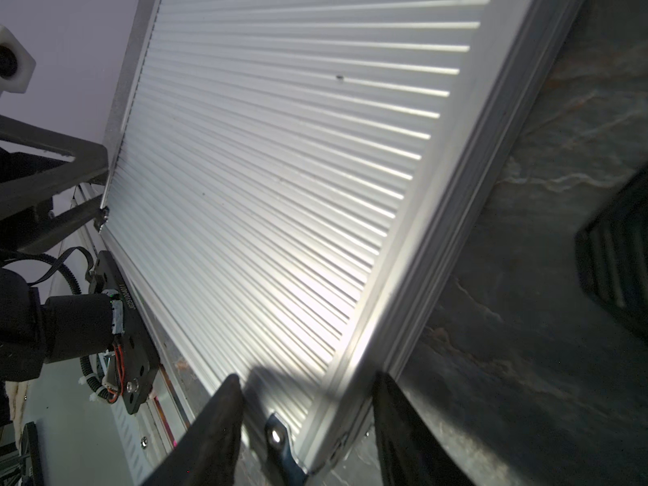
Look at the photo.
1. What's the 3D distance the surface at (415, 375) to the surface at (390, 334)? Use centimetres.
6.3 centimetres
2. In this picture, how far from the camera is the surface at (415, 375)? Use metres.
0.127 metres
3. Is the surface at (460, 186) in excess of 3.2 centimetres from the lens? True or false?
true
